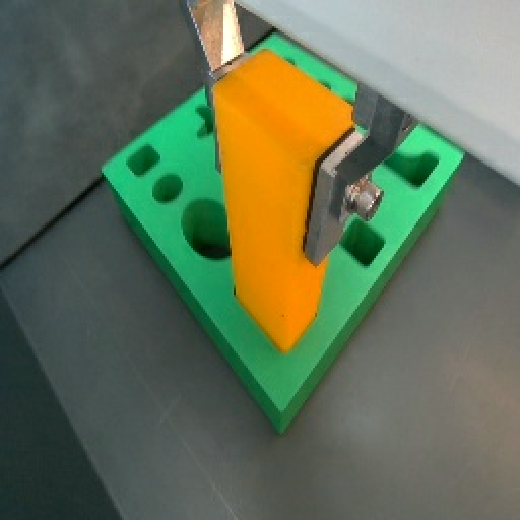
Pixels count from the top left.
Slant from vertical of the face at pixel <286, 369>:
89°
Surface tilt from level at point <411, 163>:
84°
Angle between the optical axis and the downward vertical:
35°
